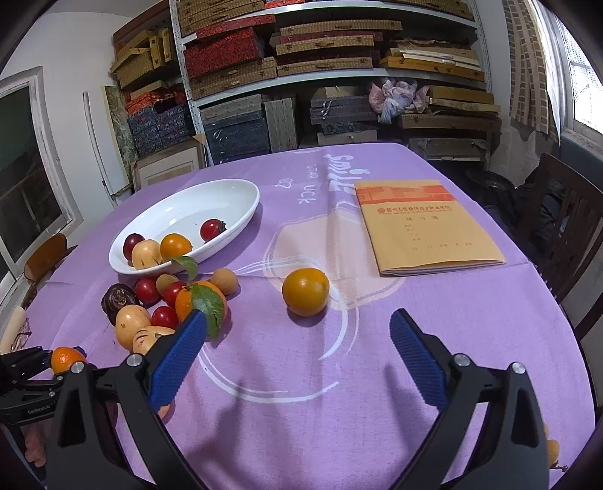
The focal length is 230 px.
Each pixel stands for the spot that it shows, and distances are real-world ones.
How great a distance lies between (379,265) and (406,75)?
1.325m

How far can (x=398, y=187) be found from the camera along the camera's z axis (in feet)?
1.086

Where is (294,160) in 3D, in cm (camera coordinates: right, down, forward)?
(-0.7, -22.5, 56.3)

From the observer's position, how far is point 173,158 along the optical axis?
1244mm

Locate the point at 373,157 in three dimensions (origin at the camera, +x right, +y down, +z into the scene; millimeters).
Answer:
(180, -216, 501)

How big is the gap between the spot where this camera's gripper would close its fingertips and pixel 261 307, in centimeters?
8.0

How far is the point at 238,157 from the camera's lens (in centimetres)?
134.6

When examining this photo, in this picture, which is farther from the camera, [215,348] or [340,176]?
[340,176]

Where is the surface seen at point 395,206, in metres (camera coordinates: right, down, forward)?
(0.132, -0.056, 0.290)

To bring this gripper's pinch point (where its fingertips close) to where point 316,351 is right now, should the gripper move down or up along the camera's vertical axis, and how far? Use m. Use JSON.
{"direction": "down", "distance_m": 0.039}

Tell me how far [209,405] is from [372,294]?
16.0 cm

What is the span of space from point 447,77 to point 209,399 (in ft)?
5.288

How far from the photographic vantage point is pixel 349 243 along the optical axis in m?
0.252

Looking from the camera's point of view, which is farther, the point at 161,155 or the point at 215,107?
the point at 161,155

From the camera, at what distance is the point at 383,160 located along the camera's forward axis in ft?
1.566

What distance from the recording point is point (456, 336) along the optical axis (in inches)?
5.47

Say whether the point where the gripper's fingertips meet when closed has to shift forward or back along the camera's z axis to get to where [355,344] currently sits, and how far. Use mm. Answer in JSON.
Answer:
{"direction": "forward", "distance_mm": 27}

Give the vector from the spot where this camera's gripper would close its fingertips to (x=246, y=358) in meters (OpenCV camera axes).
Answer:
(-0.040, 0.047, 0.031)

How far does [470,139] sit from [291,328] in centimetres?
150.2

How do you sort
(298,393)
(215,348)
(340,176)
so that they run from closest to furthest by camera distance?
(298,393)
(215,348)
(340,176)

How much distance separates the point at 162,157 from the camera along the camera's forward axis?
4.113 feet

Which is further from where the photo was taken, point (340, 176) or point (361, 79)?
point (361, 79)

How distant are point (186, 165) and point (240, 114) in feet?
1.490

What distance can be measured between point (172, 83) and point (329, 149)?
1734 mm

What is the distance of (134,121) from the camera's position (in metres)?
1.202

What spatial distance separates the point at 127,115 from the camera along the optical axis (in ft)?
3.852

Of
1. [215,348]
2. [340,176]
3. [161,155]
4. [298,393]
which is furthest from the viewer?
[161,155]
